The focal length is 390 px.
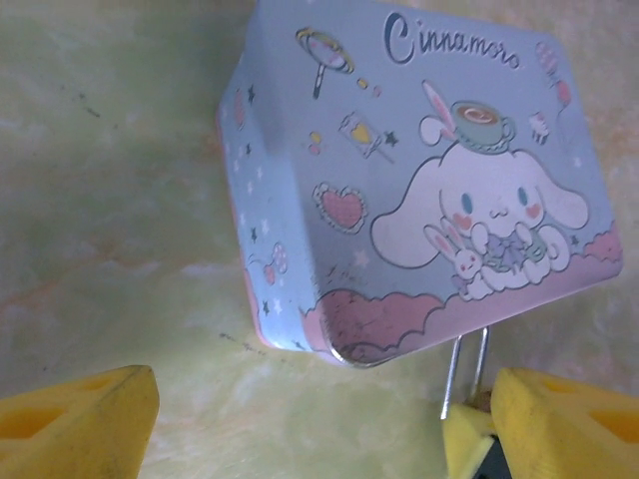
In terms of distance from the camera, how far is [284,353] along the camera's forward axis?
18.5cm

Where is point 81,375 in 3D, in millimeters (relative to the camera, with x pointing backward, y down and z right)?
(-148, 52, -91)

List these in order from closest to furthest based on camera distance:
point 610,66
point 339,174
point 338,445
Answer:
point 339,174 < point 338,445 < point 610,66

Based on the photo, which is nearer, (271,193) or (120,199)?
(271,193)

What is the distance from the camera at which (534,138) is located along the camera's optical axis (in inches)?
7.14

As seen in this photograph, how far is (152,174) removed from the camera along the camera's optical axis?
0.570ft

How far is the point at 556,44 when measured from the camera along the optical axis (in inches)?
8.08

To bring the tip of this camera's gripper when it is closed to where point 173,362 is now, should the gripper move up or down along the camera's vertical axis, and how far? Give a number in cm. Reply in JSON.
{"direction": "down", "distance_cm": 2.2}

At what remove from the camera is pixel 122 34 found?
7.05 inches

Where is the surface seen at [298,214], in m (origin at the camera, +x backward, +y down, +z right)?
(-0.120, -0.008, -0.007)

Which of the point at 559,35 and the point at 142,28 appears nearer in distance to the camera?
the point at 142,28

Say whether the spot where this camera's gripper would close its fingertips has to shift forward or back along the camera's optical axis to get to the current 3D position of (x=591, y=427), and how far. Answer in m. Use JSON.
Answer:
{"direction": "back", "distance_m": 0.032}

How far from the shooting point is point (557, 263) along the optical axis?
17.2 cm

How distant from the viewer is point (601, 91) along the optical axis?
37.8cm

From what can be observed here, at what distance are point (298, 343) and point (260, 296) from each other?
0.038 m

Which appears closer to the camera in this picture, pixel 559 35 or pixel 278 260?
pixel 278 260

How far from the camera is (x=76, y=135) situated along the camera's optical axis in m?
0.163

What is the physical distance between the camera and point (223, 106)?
17.9 centimetres

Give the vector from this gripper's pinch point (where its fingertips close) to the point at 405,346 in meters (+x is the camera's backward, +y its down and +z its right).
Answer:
(-0.032, 0.005, 0.027)

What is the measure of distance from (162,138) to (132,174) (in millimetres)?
22

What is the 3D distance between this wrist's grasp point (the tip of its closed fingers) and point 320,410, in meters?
0.107

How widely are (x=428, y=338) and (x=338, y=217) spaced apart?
5.1 cm

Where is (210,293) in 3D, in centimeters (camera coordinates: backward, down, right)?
(-17.5, 2.4, -4.9)

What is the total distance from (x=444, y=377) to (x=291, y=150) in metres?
0.170

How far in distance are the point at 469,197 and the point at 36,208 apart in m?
0.170

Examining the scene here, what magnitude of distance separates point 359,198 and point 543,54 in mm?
145

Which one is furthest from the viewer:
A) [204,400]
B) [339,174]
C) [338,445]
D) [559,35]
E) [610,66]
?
[610,66]
